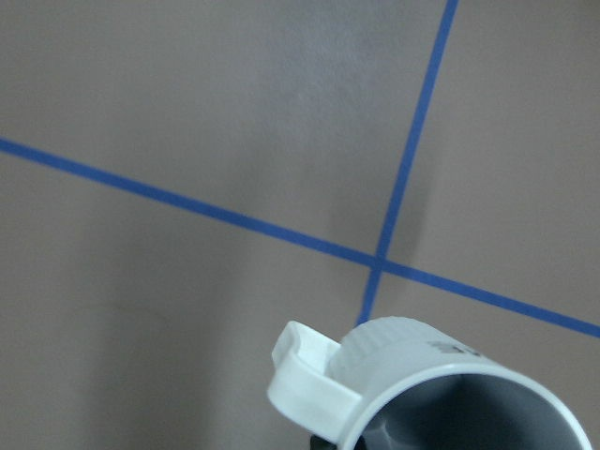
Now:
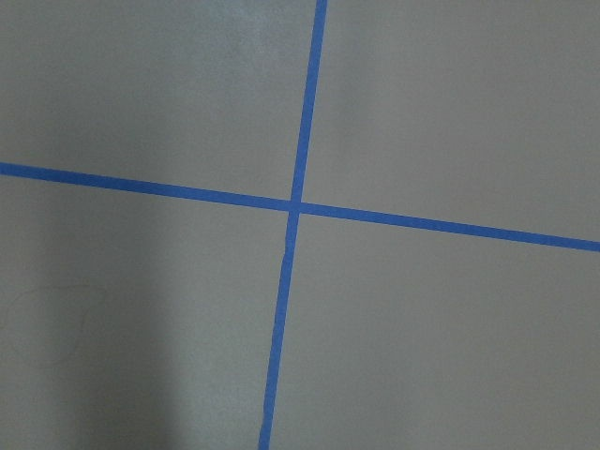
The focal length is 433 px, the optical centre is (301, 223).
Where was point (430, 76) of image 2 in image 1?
[541, 146]
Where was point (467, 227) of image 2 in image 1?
[565, 315]
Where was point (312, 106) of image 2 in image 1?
[412, 159]
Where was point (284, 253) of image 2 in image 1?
[360, 311]
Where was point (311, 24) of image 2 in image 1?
[423, 77]
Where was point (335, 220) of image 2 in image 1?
[420, 284]
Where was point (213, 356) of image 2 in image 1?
[265, 413]
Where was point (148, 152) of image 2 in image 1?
[237, 182]
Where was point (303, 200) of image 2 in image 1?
[387, 258]
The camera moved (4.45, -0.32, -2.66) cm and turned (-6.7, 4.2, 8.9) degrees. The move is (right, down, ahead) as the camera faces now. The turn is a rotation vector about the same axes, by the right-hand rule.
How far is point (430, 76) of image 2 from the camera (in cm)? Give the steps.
Same point in image 1: (541, 146)
Lens distortion: small
Without the rotation = (541, 146) rotated by (6.7, -4.2, -8.9) degrees = (490, 62)
Shift in x = 490 - 430 = 60 px
Pixels from centre = 490 - 301 = 189 px
Depth = (focal length * move right - pixels from centre * move ahead) / shift = (433 * 4.45 - 189 * (-2.66)) / 60 = (1926.85 - (-502.74)) / 60 = 2429.59 / 60 = 40.5 cm
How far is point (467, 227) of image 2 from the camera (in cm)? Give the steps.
Same point in image 1: (565, 315)
Lens distortion: small
Without the rotation = (565, 315) rotated by (6.7, -4.2, -8.9) degrees = (527, 224)
Shift in x = 527 - 467 = 60 px
Pixels from centre = 527 - 301 = 226 px
Depth = (focal length * move right - pixels from centre * move ahead) / shift = (433 * 4.45 - 226 * (-2.66)) / 60 = (1926.85 - (-601.16)) / 60 = 2528.01 / 60 = 42.1 cm
